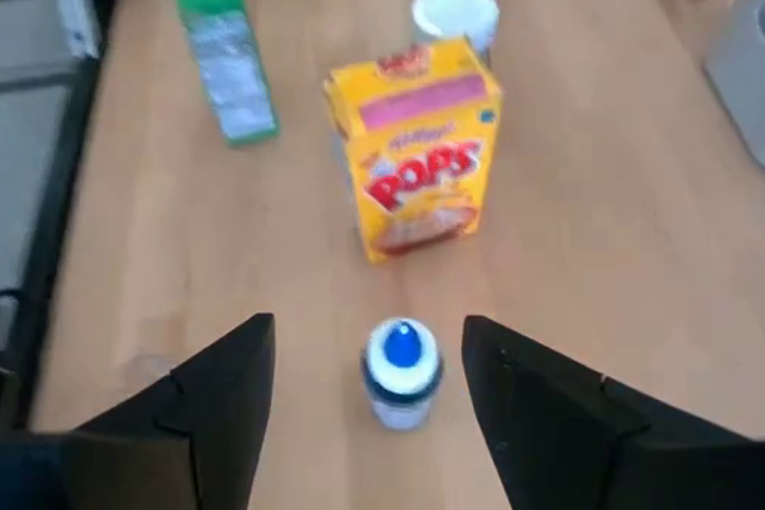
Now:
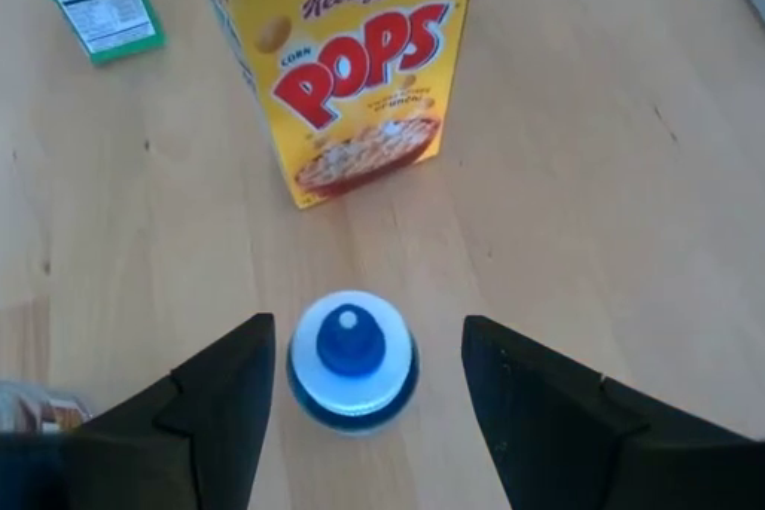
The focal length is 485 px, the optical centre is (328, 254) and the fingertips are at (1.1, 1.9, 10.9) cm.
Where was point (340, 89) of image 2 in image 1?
[407, 189]
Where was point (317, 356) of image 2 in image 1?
[383, 351]
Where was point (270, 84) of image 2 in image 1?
[362, 184]
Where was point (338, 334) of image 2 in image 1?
[398, 337]
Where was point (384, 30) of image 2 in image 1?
[438, 155]
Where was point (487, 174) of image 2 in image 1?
[512, 249]
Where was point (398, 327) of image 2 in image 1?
[431, 342]
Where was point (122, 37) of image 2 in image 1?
[252, 129]
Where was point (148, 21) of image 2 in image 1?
[271, 119]
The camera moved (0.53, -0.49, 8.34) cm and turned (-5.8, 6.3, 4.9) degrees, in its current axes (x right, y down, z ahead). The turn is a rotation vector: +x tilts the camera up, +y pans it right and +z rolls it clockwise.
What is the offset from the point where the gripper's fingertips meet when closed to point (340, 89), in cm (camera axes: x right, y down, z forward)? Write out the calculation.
Same point in image 1: (407, 189)
Lens distortion: small
Without the rotation = (407, 189) rotated by (5.8, -6.3, -4.9) degrees = (346, 135)
Shift in y = 135 − 89 = 46 px
Pixels from centre = 135 − 254 = -119 px
Depth = (focal length × move down − pixels from centre × move ahead) / shift = (485 × (-0.49) − (-119) × 8.34) / 46 = (-237.65 − (-992.46)) / 46 = 754.81 / 46 = 16.4 cm
Right of the camera = (x − centre x) × depth / focal length = (340 − 328) × 16.4 / 485 = 0.4 cm
Down from the camera = (y − centre y) × depth / focal length = (89 − 254) × 16.4 / 485 = -5.6 cm
Offset = (right, down, depth) − fingertips = (0.4, -5.6, 16.4) − (1.1, 1.9, 10.9) = (-0.7, -7.5, 5.5) cm
Would closing now pinch that exact spot? no
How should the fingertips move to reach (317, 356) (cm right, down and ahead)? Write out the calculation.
Same point in image 1: (383, 351)
Lens distortion: small
Without the rotation = (383, 351) rotated by (5.8, -6.3, -4.9) degrees = (335, 298)
Shift in y = 298 − 356 = -58 px
Pixels from centre = 298 − 254 = 44 px
Depth = (focal length × move down − pixels from centre × move ahead) / shift = (485 × (-0.49) − 44 × 8.34) / (-58) = (-237.65 − 366.96) / (-58) = -604.61 / (-58) = 10.4 cm
Right of the camera = (x − centre x) × depth / focal length = (317 − 328) × 10.4 / 485 = -0.2 cm
Down from the camera = (y − centre y) × depth / focal length = (356 − 254) × 10.4 / 485 = 2.2 cm
Offset = (right, down, depth) − fingertips = (-0.2, 2.2, 10.4) − (1.1, 1.9, 10.9) = (-1.3, 0.3, -0.5) cm
Would closing now pinch that exact spot? yes
